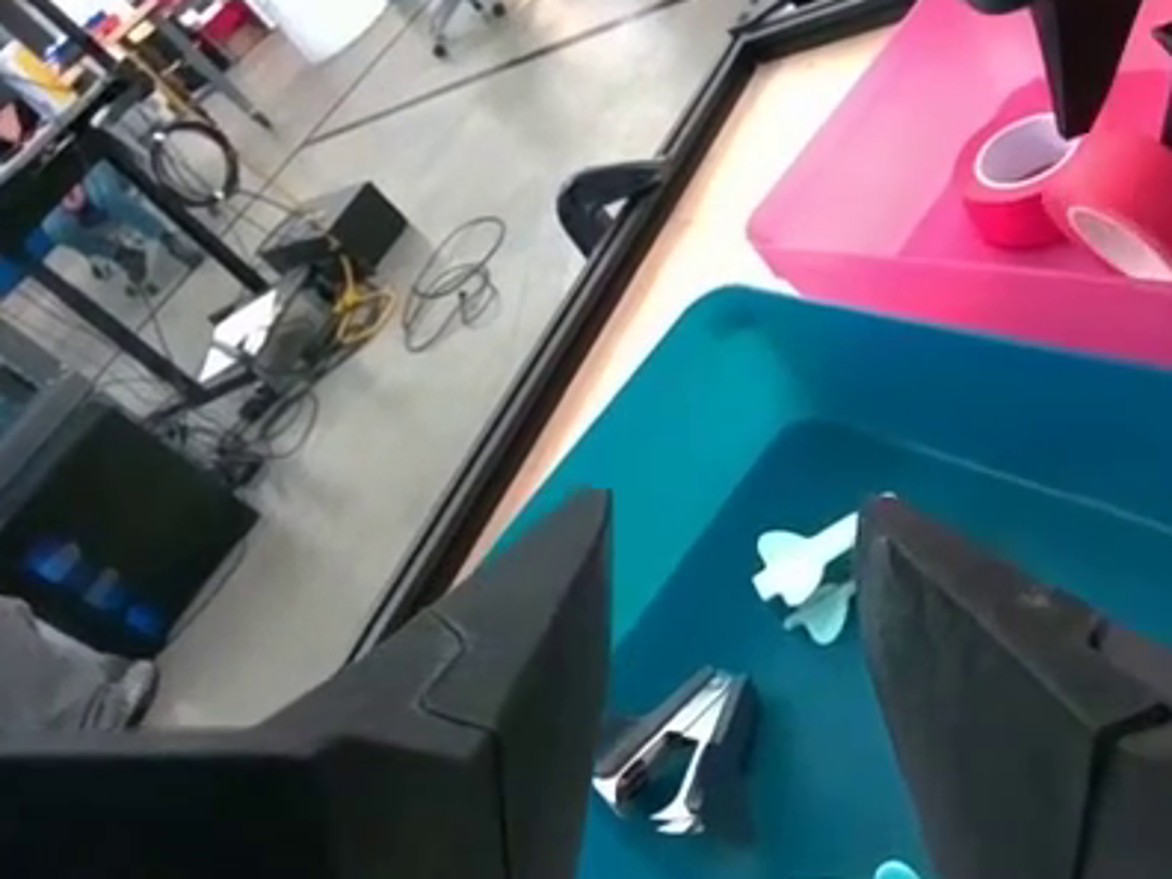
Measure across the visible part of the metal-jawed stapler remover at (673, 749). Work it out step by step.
True size ≈ 4.5 cm
Opposite edges: (667, 833), (679, 689)
Apparent size = √((679 - 667)² + (833 - 689)²) = 144 px
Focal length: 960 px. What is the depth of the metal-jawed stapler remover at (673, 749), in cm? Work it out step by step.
Distance = focal length · true size / apparent size = 960 · 4.5 / 144 = 30.0 cm
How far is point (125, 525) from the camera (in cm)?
248.0
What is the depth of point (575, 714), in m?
0.083
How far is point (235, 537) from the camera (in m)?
2.678
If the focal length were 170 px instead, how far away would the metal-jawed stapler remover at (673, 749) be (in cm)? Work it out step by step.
Distance = focal length · true size / apparent size = 170 · 4.5 / 144 = 5.3 cm
